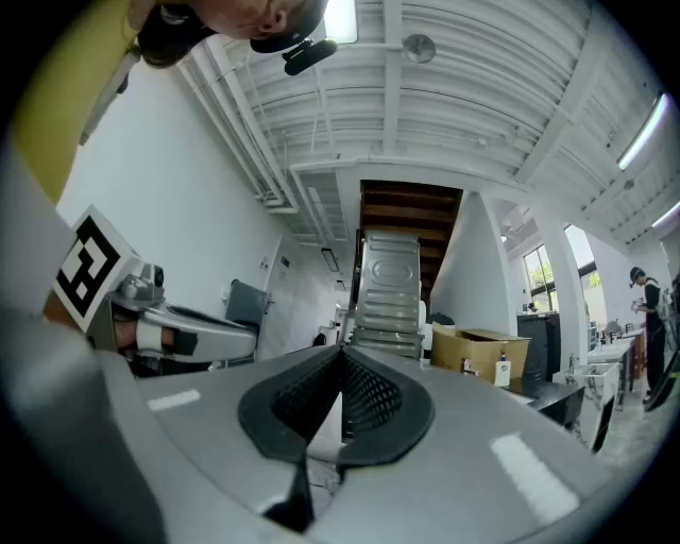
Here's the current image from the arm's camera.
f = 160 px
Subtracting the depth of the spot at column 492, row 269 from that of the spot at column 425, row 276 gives 1.28 m.
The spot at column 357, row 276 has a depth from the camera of 1.33 m.
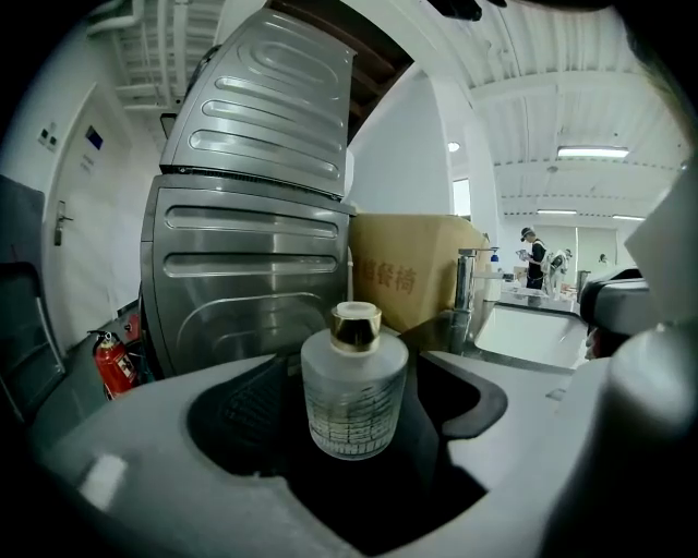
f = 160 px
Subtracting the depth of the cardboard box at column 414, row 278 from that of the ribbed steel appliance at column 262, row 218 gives -0.20 m.
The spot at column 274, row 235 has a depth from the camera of 0.36 m.
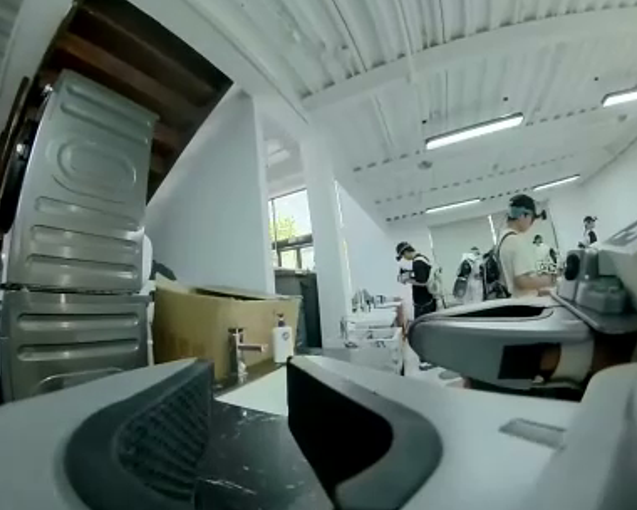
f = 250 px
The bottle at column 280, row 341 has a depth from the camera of 1.01 m.
